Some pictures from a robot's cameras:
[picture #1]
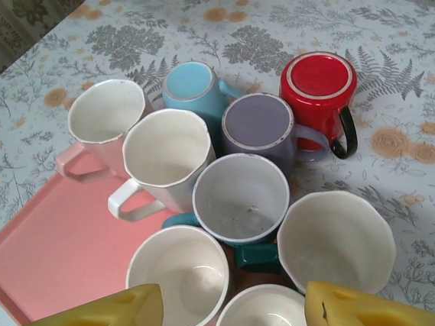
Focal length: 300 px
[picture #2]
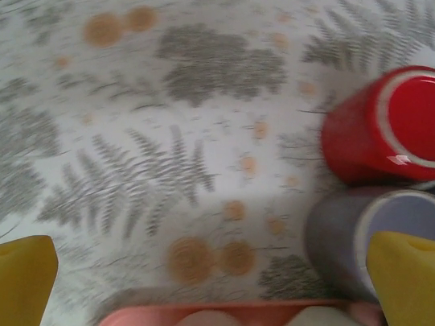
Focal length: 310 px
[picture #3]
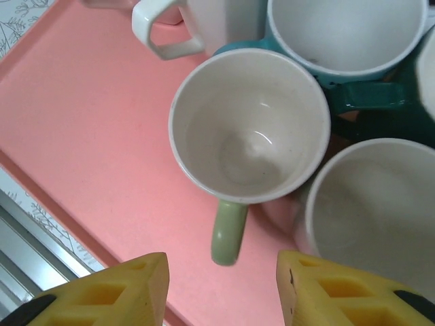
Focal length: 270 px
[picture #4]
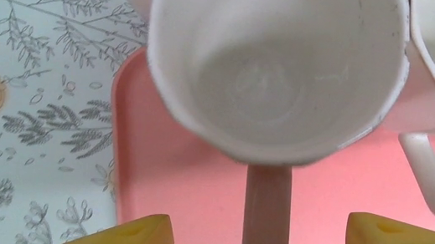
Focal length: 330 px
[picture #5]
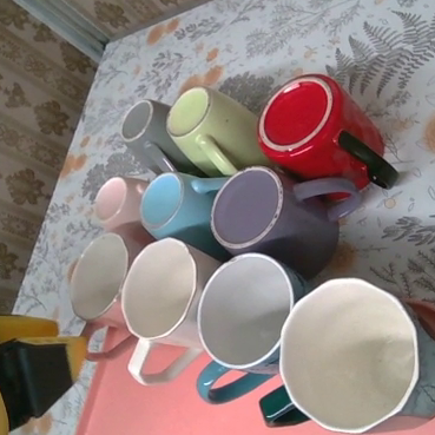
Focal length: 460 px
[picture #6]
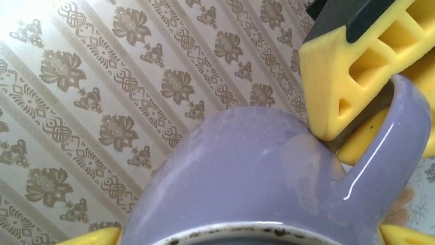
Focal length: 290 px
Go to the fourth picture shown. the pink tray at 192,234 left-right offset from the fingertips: Left: 4 cm.
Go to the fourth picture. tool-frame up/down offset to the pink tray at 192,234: Down: 8 cm.
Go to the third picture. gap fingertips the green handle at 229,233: 5 cm.
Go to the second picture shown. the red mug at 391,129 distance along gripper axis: 12 cm.
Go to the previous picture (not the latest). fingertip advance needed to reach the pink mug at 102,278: 32 cm.
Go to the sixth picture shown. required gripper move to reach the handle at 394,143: Right: 4 cm, up: 4 cm and forward: 0 cm.
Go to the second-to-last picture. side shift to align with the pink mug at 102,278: Left: 12 cm.
